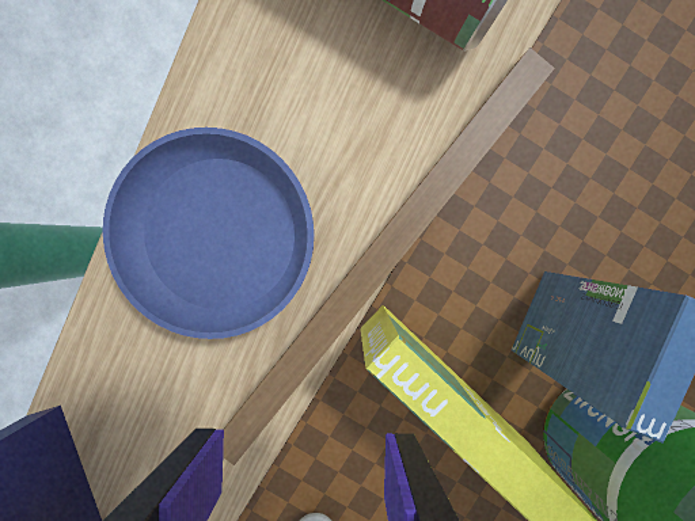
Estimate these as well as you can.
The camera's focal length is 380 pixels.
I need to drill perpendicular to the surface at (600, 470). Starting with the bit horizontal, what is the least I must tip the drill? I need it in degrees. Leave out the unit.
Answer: 0
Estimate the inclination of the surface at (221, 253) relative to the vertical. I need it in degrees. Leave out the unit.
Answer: 90
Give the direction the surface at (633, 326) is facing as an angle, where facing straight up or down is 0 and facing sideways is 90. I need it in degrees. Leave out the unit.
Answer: 90
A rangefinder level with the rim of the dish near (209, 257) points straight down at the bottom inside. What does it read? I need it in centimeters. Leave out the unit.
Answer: 1.6
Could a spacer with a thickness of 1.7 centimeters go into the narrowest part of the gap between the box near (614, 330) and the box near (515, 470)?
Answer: yes
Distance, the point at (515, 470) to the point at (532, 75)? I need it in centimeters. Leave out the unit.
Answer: 18.4
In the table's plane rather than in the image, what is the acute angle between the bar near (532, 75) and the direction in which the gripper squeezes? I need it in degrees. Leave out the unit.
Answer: 53
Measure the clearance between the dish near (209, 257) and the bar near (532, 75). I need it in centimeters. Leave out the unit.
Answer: 1.5
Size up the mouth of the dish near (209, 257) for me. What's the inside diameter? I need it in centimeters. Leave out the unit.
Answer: 10.1
